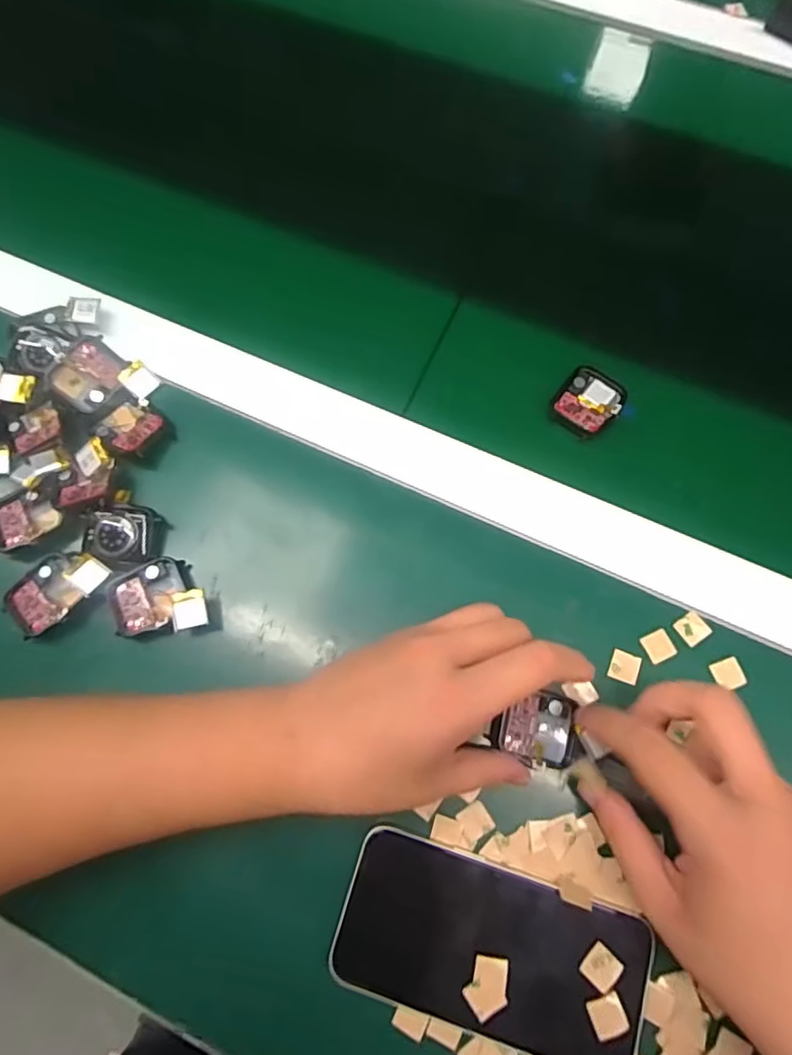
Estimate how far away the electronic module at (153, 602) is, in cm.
32.8
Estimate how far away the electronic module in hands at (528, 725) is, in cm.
30.4
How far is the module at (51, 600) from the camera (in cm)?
33.3
